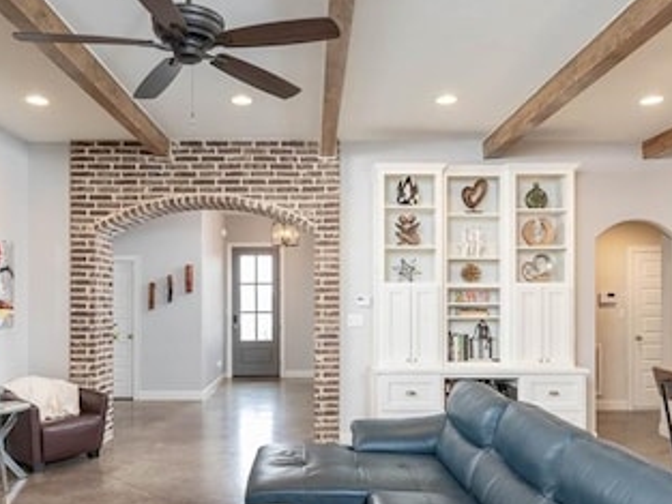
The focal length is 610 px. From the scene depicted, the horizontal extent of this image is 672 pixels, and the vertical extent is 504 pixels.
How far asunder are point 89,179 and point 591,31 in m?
4.37

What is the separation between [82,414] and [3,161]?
2.33 m

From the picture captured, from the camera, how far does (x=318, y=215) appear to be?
5861 millimetres

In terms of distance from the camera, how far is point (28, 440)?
4604 millimetres

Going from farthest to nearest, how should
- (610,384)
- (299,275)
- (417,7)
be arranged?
(299,275), (610,384), (417,7)

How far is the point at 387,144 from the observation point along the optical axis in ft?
19.8

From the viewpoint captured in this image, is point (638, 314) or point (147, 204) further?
point (638, 314)

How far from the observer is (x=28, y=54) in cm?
370

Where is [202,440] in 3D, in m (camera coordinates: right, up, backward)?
(-1.32, -1.87, -5.83)

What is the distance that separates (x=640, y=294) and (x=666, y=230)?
1755 mm

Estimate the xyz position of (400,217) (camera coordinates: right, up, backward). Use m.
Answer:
(0.60, 0.31, -5.85)

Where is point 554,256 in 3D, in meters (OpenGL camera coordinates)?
(2.05, -0.06, -5.83)

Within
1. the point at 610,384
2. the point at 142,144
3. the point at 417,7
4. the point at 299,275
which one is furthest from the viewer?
the point at 299,275

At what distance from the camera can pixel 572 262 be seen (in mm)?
5640

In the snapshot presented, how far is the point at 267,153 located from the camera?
19.2 ft

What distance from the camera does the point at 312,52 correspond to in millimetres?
3801

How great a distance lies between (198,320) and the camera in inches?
333

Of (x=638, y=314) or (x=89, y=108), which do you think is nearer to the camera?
(x=89, y=108)

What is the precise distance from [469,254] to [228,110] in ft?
8.31

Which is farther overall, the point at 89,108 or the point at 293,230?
the point at 293,230

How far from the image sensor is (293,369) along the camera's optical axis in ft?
34.7

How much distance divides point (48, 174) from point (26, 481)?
9.30 feet

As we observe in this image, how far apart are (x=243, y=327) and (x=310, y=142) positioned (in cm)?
541
